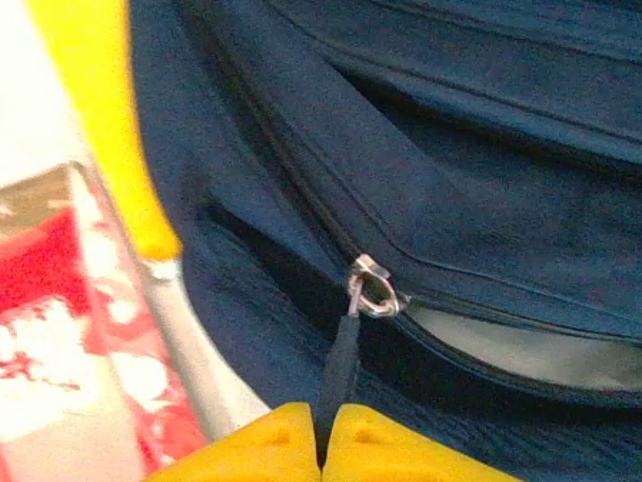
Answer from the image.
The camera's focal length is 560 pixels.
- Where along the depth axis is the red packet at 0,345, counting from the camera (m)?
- 0.176 m.
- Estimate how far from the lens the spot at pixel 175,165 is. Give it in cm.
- 16.7 cm.
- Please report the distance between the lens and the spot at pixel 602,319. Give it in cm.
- 14.4 cm.
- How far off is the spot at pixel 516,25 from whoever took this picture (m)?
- 0.185 m.
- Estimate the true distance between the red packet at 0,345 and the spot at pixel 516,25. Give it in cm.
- 19.7 cm.
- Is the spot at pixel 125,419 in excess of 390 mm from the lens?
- Nope.
